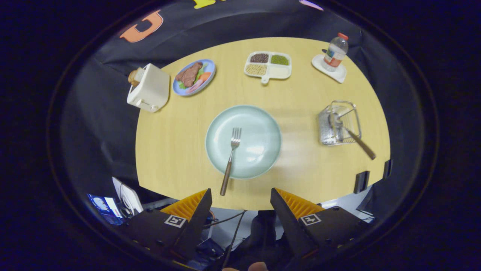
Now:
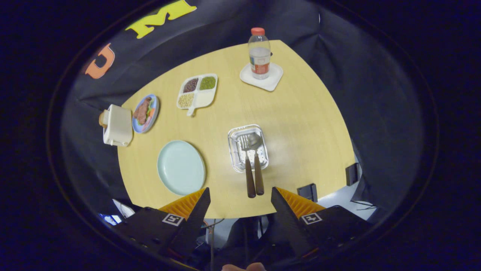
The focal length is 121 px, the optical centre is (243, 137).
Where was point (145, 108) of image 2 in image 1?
[195, 71]
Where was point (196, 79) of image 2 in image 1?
[265, 54]
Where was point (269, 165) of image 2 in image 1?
[341, 145]
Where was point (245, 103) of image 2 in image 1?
[321, 86]
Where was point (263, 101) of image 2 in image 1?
[335, 89]
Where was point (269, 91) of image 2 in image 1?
[338, 82]
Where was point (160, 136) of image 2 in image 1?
[214, 101]
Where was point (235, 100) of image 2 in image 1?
[311, 81]
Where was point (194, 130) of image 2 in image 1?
[267, 99]
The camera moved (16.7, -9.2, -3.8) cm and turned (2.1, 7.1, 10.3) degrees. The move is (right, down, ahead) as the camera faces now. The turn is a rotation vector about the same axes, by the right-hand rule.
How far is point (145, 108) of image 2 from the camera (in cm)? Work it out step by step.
Match in image 1: (195, 71)
Lens distortion: too large to triangulate
Depth by eye ≈ 40.5 cm
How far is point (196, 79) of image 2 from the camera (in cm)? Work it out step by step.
Match in image 1: (265, 54)
Lens distortion: too large to triangulate
Depth by eye ≈ 40.8 cm
